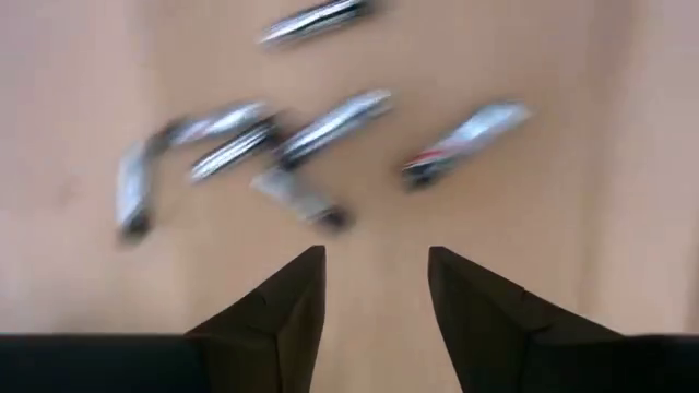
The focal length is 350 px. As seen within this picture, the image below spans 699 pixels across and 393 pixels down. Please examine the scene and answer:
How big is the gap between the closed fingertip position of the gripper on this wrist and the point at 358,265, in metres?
0.056

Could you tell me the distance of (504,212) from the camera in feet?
0.503

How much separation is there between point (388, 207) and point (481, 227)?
0.137 feet

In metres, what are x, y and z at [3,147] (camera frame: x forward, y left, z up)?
(0.161, 0.160, 0.024)

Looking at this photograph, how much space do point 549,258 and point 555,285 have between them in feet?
0.046

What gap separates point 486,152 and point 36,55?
196mm

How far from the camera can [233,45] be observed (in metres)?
0.144

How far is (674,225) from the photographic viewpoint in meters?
0.150

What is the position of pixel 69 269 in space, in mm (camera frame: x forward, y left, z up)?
(174, 141, -34)

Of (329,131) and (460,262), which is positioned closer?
(460,262)

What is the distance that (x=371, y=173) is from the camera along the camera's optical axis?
153 millimetres

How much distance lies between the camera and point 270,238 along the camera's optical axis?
163 mm

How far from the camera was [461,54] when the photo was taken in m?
0.139

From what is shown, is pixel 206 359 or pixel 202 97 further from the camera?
pixel 202 97

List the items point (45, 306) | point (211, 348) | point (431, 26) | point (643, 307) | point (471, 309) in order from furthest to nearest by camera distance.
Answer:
1. point (45, 306)
2. point (643, 307)
3. point (431, 26)
4. point (471, 309)
5. point (211, 348)

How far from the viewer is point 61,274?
0.575 ft

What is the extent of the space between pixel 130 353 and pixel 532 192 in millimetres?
154

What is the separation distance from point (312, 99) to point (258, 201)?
0.051 m

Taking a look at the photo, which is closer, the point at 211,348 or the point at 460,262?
the point at 211,348

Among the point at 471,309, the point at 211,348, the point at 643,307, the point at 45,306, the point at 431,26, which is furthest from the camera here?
the point at 45,306

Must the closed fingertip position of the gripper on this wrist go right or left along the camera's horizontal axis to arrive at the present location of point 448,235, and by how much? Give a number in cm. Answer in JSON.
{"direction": "right", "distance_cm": 3.2}

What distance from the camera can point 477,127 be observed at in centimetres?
14.3

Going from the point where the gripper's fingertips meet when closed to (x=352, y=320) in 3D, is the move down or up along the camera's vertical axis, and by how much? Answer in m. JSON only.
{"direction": "down", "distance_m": 0.039}

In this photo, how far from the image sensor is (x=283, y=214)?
6.30 inches

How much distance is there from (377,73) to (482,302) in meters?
0.102

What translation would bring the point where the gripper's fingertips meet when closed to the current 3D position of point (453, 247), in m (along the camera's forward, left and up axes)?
(0.049, -0.035, -0.002)

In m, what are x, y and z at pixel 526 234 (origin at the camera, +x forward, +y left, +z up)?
(0.155, -0.077, -0.015)
